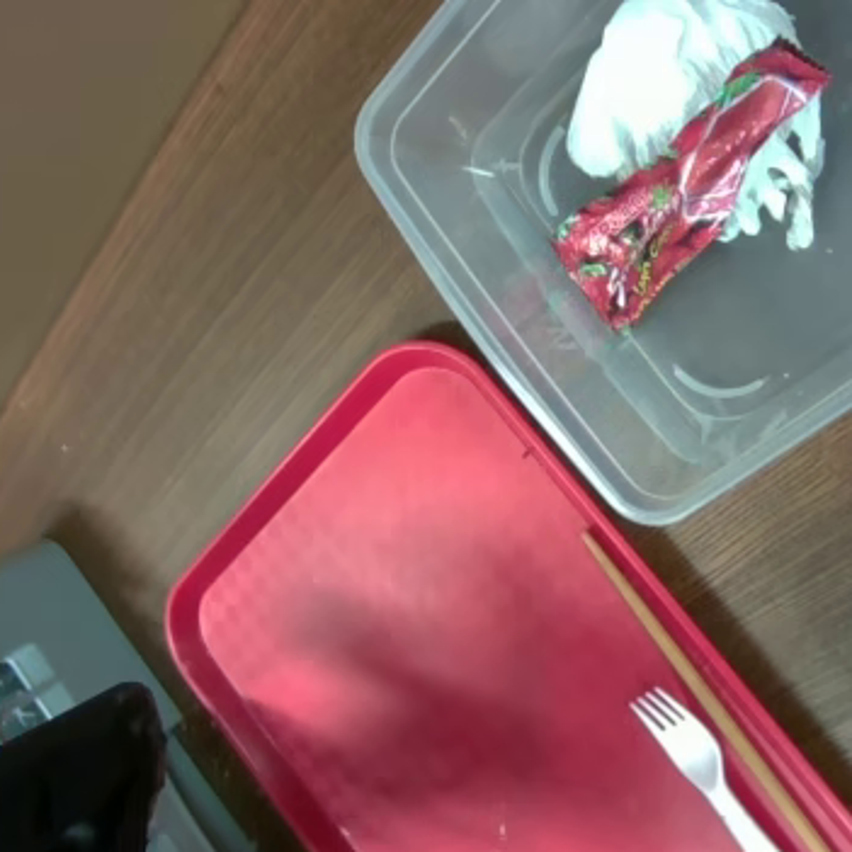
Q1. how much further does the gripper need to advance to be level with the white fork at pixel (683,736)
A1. 214 mm more.

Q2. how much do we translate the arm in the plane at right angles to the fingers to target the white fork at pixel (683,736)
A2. Correction is 68 mm to the right and 219 mm down.

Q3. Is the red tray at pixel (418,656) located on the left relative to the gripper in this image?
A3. yep

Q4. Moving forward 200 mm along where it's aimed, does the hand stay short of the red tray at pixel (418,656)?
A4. yep

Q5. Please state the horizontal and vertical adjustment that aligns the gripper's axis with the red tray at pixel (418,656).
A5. Aligning the claw with the red tray at pixel (418,656) in the gripper frame takes 69 mm to the left and 225 mm down.

